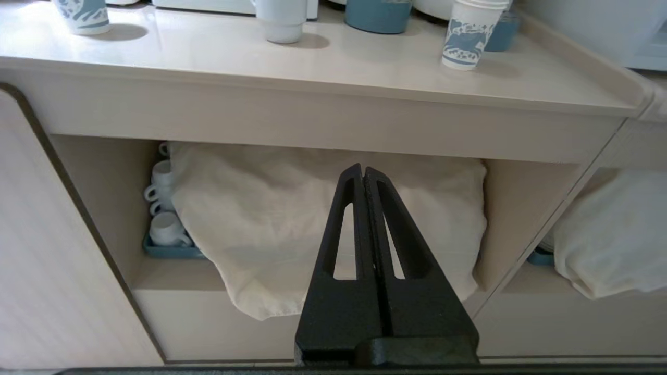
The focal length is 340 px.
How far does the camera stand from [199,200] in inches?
27.83

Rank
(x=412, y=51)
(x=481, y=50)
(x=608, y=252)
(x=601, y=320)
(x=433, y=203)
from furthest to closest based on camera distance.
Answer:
(x=601, y=320), (x=608, y=252), (x=433, y=203), (x=412, y=51), (x=481, y=50)

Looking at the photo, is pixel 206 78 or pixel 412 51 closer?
pixel 206 78

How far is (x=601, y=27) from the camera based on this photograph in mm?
595

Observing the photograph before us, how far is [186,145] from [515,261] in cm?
75.3

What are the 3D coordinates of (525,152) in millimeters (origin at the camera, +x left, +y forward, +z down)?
(-293, 525, -58)

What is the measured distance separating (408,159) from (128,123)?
569mm

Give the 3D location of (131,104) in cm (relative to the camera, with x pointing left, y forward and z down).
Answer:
(26.0, 42.9, -10.9)

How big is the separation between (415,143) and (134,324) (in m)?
0.739

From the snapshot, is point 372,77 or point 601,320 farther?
point 601,320

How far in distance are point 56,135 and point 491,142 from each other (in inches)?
24.56

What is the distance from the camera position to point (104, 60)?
0.401 meters

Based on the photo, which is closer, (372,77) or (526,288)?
(372,77)

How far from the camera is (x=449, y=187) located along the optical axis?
76.8cm

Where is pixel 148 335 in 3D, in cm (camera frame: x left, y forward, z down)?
(45.0, 81.2, 34.9)

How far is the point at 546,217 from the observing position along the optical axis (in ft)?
2.096

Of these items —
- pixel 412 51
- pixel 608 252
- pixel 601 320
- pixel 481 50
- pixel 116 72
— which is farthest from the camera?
pixel 601 320

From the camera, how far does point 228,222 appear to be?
717 mm

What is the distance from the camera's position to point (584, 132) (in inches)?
19.84

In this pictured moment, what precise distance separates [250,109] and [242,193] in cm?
30.8

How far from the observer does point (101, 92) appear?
0.416m

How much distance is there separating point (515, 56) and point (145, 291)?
85.5cm

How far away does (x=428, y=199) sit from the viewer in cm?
73.2
